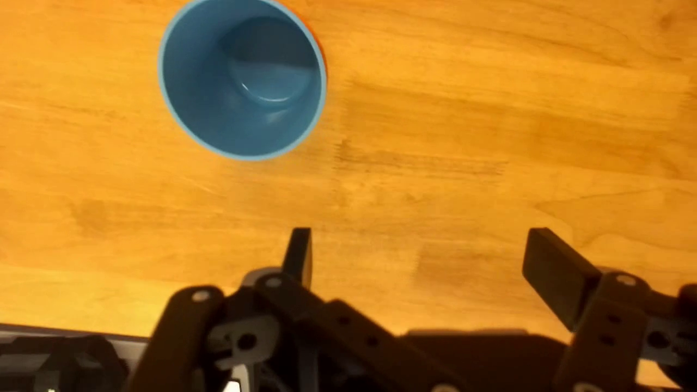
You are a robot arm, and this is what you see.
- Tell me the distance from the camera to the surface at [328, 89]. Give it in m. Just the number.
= 0.295
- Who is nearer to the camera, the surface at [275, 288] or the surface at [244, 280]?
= surface at [275, 288]
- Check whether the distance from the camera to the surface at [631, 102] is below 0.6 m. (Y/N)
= Y.
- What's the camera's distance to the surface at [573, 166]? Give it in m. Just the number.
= 0.316
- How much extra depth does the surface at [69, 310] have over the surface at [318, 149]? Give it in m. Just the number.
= 0.077
